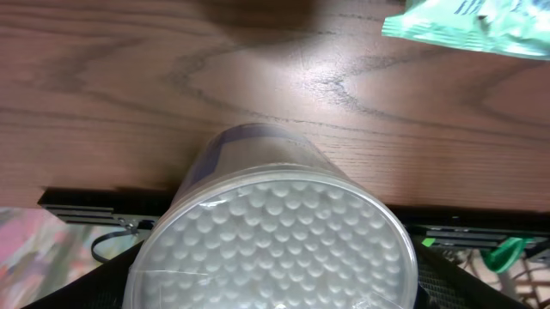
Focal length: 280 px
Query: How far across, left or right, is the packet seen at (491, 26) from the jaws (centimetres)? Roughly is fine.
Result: right: 10 centimetres
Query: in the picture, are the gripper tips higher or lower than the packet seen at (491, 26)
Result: lower
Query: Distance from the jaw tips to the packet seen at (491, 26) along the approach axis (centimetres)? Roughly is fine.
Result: roughly 8 centimetres
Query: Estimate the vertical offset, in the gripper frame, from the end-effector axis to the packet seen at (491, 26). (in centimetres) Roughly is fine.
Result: up: 7 centimetres
